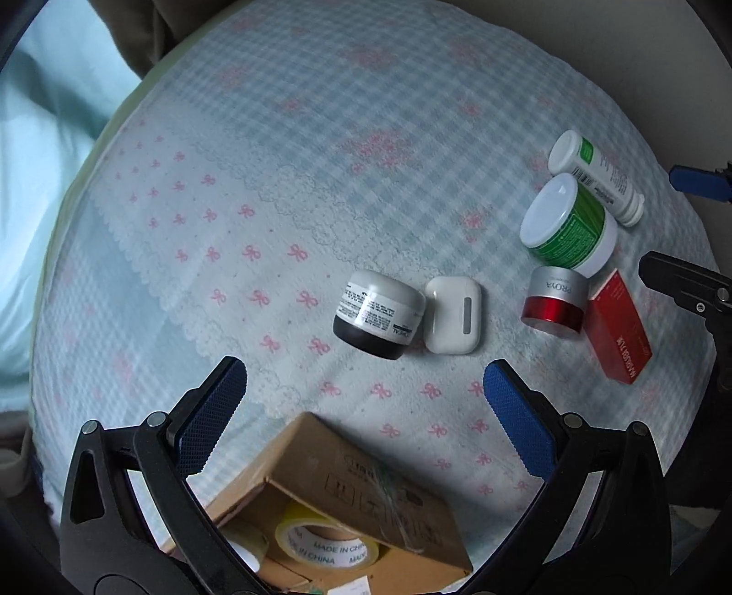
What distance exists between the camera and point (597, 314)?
171 millimetres

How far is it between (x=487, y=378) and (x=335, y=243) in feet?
0.50

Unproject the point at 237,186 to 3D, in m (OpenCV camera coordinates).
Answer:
(-0.116, -0.085, 0.225)

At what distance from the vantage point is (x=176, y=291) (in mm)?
223

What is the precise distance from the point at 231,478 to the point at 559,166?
1.398 feet

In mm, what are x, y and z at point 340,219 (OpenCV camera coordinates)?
(-20, -47, 218)

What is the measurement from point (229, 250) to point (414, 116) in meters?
0.20

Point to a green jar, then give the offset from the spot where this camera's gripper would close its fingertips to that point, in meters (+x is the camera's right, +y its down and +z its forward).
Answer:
[570,228], offset (0.138, -0.070, 0.021)

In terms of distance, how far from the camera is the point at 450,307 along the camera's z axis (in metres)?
0.20

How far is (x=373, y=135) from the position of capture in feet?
0.72

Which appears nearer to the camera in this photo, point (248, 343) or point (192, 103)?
point (248, 343)

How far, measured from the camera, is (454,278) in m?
0.20

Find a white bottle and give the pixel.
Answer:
[597,176]

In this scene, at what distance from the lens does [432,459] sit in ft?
0.67

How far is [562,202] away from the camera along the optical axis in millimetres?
155

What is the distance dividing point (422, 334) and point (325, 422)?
0.11m

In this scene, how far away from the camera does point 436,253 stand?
21.2 centimetres

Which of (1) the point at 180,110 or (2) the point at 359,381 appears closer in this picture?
(2) the point at 359,381

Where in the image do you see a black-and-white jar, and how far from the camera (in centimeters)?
(377, 314), 16.5 centimeters

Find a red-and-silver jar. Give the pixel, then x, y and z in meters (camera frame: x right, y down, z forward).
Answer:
(554,301), at (0.133, 0.015, 0.167)

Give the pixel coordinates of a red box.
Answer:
[619,331]

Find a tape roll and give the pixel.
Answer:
(327, 542)
